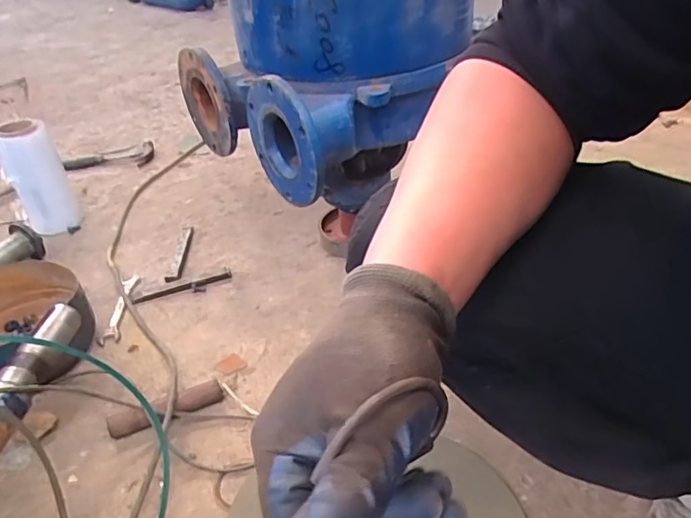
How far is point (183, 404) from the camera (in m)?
0.828
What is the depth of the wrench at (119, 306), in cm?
108.4
